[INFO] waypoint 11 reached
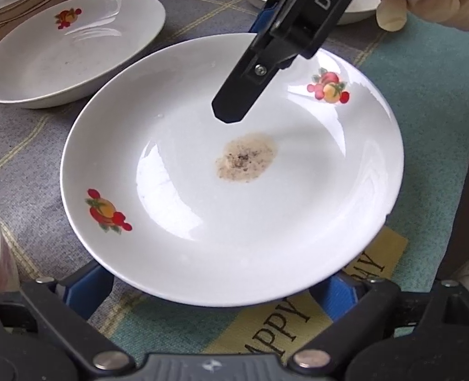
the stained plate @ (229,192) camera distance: 175 mm.
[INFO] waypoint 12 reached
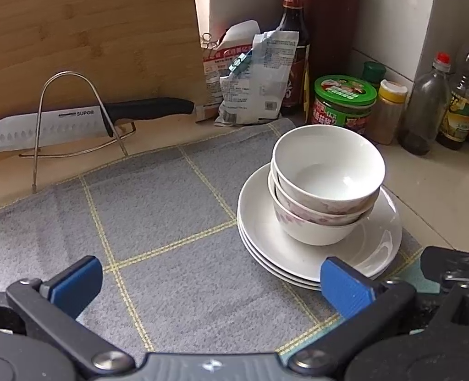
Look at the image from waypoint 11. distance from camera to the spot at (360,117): 175 mm.
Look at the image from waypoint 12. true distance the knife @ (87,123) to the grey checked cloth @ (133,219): 144 mm.
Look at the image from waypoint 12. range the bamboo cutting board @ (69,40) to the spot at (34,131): 125 mm.
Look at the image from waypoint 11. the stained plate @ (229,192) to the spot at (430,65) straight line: 248 mm.
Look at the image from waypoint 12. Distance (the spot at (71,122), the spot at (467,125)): 650 mm.
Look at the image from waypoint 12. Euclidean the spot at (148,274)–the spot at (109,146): 233 mm.
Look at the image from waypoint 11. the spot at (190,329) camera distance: 154 mm.
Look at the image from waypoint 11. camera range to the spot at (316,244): 148 mm.
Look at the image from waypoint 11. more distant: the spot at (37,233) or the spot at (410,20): The spot at (410,20).
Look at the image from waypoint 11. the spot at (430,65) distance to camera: 275 mm.
